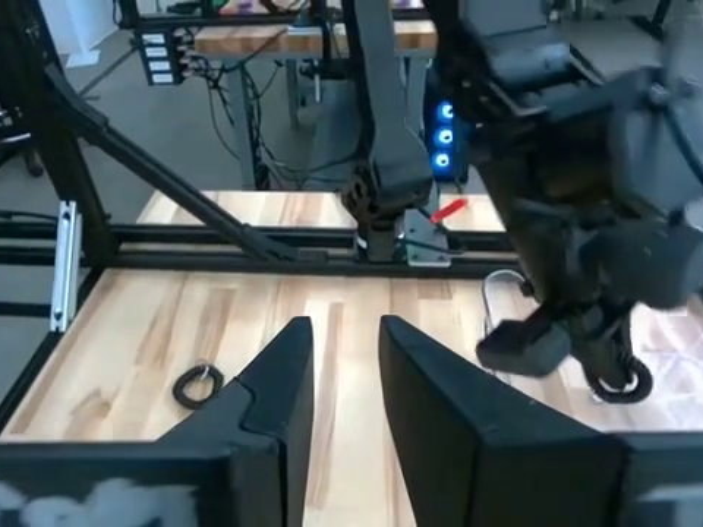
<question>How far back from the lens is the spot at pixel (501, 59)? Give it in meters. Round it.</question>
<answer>0.31</answer>
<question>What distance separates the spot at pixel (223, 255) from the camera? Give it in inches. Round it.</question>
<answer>24</answer>
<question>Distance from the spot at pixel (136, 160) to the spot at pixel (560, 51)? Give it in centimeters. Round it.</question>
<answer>41</answer>
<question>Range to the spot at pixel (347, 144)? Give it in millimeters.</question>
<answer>2423</answer>
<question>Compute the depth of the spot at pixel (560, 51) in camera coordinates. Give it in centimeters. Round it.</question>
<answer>31</answer>
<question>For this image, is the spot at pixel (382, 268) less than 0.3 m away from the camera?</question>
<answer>No.</answer>
